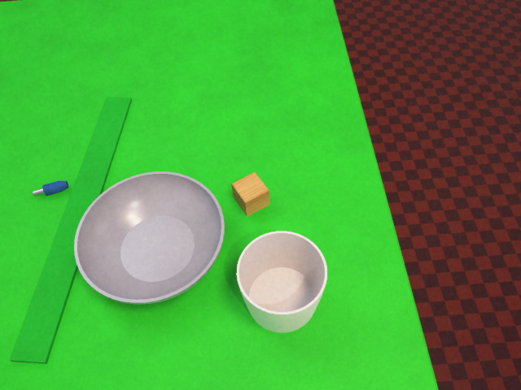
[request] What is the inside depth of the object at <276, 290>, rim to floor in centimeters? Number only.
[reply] 5.2
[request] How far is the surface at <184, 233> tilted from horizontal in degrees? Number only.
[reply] 0
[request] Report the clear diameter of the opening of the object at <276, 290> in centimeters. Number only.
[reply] 6.2
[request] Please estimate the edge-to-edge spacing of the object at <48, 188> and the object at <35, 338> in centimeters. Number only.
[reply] 0.4
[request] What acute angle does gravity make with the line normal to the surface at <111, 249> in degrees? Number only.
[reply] 31
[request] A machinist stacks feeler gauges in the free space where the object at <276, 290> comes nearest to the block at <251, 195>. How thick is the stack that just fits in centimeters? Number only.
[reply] 5.3
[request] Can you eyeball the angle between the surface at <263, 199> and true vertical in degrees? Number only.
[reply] 0
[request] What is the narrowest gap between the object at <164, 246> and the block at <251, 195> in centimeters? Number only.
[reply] 2.2
